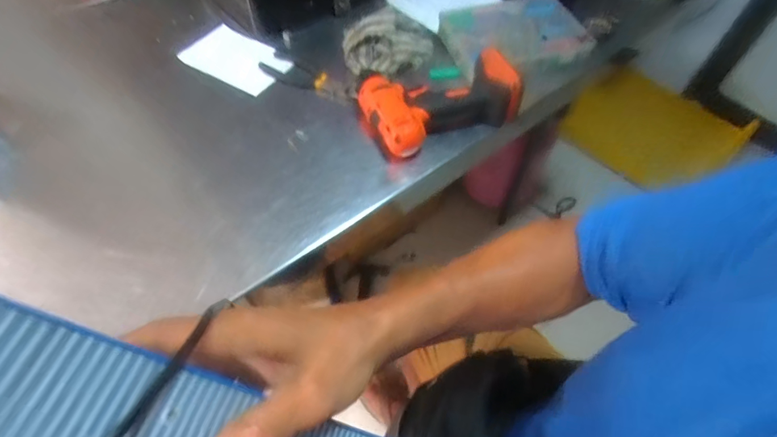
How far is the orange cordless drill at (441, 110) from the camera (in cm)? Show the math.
Edge pixels: (362, 123), (523, 84)
True span ≈ 20.8 cm
Span in pixels = √((523 - 362)² + (123 - 84)²) = 166 px
Focal length ≈ 420 px
Distance = focal length · true span / span in pixels = 420 · 20.8 / 166 = 52.6 cm
